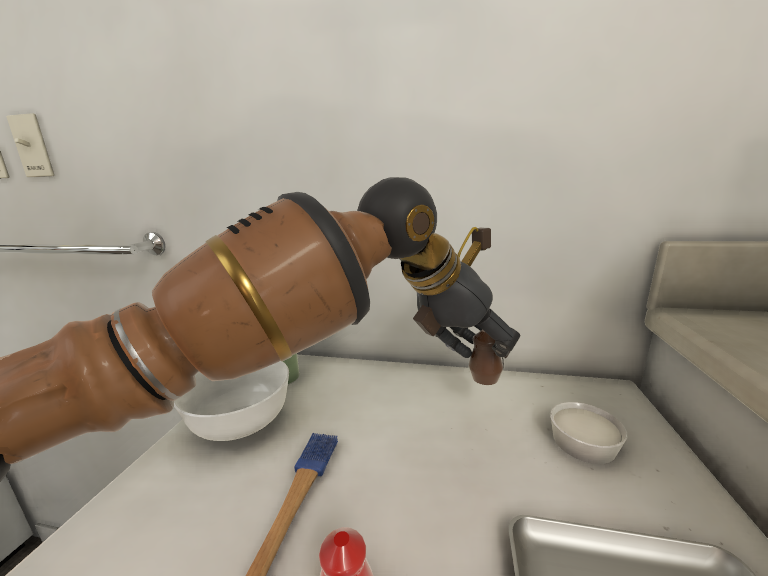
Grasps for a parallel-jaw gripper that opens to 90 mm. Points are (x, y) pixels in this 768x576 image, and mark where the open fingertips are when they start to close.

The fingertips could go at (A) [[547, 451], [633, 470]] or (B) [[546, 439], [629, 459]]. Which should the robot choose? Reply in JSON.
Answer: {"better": "B", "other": "slips"}

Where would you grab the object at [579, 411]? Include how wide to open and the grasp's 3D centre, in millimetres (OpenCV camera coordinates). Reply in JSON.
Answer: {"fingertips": [[545, 433], [627, 458]], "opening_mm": 90, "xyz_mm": [254, 199, 430]}

